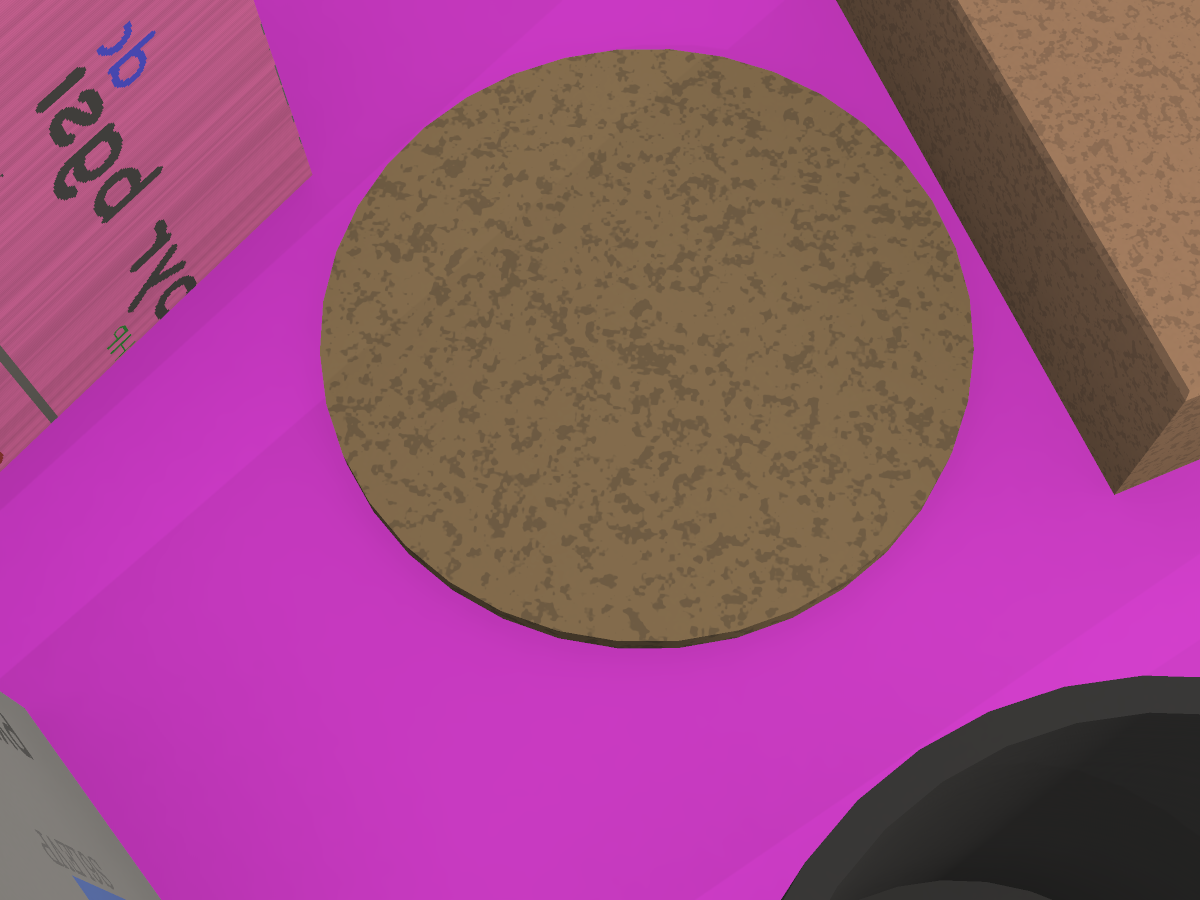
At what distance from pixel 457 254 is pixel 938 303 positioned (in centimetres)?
7.3

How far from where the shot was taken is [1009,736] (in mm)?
137

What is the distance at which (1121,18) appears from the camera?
0.24 metres

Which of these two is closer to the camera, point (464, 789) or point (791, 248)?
point (464, 789)

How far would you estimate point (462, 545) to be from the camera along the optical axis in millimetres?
248

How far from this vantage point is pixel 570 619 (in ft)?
0.80

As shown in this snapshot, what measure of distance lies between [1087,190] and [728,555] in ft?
0.23

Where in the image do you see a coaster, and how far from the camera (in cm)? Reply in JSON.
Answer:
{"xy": [646, 348], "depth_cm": 25.9}

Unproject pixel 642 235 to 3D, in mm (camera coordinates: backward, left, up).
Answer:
(-266, -6, 33)

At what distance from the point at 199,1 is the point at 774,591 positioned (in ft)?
0.36

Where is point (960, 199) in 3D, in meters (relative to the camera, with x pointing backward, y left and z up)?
(-0.266, -0.055, 0.038)

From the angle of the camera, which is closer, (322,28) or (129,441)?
(129,441)

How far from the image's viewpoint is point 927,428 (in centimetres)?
25.3

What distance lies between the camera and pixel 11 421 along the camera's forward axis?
25.1 centimetres

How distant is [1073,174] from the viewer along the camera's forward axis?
231 millimetres

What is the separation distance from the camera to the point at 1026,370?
0.26m

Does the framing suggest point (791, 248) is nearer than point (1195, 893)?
No

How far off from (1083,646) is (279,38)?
159mm
